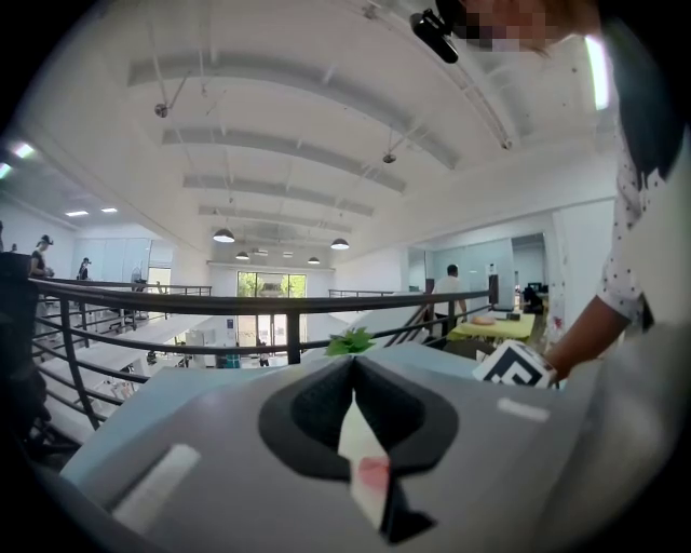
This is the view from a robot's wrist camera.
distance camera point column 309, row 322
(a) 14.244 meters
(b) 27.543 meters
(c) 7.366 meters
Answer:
c
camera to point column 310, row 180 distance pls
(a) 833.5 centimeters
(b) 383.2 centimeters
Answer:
b
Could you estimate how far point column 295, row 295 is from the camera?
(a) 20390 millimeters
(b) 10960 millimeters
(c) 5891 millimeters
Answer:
c
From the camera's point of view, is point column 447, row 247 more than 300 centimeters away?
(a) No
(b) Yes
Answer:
b
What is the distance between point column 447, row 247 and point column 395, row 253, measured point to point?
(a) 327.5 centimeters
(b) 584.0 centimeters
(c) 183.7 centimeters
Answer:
c
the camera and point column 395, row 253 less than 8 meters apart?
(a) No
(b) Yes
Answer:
b
